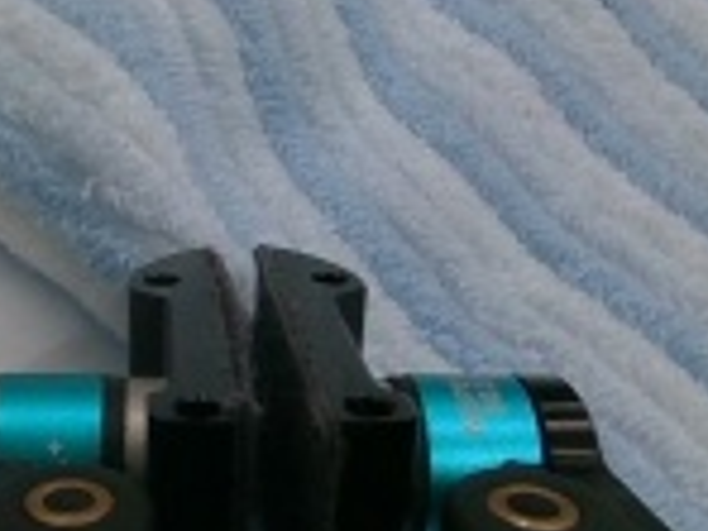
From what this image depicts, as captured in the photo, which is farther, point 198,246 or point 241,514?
point 198,246

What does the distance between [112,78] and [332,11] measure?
0.142 feet

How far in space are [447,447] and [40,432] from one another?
3.1cm

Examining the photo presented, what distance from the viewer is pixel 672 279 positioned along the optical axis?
0.138 meters

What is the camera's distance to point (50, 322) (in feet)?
0.329

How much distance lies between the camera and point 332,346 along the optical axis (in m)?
0.083

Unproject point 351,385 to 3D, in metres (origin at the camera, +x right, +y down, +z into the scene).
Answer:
(0.000, 0.009, 0.079)

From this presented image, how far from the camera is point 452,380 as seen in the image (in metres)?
0.085

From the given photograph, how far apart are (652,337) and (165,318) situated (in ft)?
0.222

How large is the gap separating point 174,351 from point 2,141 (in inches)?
1.64

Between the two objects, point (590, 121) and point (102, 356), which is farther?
point (590, 121)

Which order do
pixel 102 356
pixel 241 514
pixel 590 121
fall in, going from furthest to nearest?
pixel 590 121 > pixel 102 356 > pixel 241 514

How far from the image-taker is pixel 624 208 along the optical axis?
0.143m

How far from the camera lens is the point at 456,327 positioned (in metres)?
0.123

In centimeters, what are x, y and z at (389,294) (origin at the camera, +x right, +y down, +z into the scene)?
(0.4, 0.3, 12.4)

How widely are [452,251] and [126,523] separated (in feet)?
0.246

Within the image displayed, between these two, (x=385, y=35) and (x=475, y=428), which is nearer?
(x=475, y=428)

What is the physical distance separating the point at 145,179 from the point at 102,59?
21 millimetres

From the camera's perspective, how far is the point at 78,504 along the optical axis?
67mm

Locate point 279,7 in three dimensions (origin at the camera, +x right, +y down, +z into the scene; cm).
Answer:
(-1.1, -3.6, 14.7)

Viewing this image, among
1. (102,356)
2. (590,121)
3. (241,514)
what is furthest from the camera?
(590,121)

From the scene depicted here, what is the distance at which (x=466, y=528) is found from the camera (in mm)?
70

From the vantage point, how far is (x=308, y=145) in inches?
5.41
